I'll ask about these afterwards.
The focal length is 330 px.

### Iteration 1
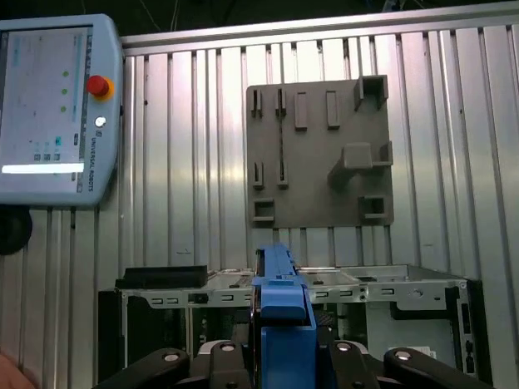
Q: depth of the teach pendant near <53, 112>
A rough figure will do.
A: 51 centimeters

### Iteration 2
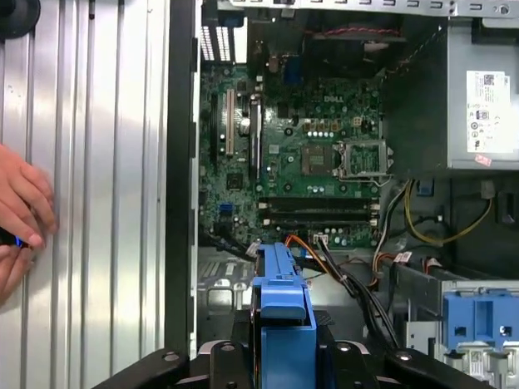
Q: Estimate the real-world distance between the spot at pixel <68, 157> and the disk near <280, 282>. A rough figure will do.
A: 42 centimeters
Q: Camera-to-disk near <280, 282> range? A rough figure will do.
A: 14 centimeters
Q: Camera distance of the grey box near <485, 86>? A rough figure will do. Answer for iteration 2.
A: 31 centimeters

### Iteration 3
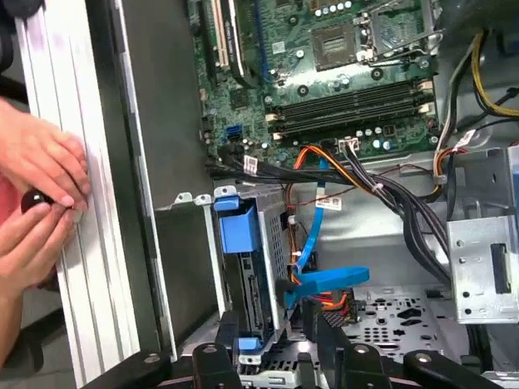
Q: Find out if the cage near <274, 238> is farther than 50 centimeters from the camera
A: no
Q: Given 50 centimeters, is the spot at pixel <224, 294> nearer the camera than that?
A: yes
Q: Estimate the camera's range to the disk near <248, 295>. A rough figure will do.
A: 24 centimeters
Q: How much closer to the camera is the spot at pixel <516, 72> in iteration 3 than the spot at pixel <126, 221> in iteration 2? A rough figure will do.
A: 15 centimeters

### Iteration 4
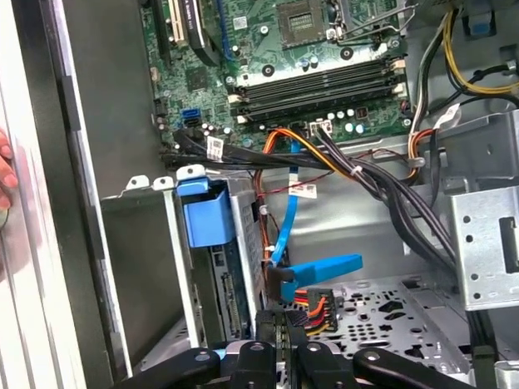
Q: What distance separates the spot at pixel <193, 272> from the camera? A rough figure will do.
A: 20 centimeters
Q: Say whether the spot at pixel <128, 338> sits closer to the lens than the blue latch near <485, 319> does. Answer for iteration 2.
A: no
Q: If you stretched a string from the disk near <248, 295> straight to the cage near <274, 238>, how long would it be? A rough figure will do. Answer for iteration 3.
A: 5 centimeters

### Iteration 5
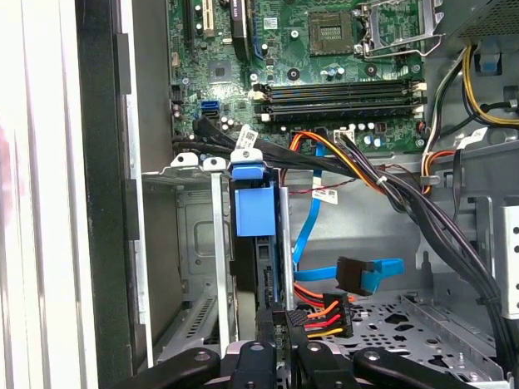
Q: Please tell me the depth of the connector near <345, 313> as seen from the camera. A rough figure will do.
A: 19 centimeters
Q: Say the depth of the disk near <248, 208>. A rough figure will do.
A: 18 centimeters
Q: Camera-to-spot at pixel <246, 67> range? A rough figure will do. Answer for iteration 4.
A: 33 centimeters
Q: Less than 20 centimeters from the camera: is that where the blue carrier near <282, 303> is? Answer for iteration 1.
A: yes
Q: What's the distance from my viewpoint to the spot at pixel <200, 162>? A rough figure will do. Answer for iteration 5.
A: 18 centimeters
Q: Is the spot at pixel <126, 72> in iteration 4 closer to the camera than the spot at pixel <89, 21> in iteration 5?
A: no
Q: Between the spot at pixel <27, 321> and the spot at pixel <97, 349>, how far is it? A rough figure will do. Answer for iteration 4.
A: 29 centimeters
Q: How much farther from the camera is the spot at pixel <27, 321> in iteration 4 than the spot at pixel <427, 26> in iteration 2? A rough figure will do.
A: 8 centimeters
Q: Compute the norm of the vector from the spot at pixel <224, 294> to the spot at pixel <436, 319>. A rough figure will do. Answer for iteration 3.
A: 18 centimeters
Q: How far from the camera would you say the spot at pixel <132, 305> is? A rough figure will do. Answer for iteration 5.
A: 17 centimeters
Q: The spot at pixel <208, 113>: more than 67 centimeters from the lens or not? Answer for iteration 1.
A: no
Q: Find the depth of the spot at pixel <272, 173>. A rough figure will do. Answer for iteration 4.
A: 33 centimeters
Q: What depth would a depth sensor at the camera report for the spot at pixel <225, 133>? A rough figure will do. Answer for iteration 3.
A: 38 centimeters
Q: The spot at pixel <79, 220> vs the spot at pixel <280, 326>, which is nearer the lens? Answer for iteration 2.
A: the spot at pixel <280, 326>
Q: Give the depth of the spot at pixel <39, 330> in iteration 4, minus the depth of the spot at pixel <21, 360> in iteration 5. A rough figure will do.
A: 6 centimeters
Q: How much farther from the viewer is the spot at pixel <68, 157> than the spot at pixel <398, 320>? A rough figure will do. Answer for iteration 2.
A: 8 centimeters
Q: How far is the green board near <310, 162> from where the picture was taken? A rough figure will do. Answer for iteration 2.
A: 44 centimeters
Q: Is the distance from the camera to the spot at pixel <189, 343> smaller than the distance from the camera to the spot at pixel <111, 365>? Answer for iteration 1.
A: no
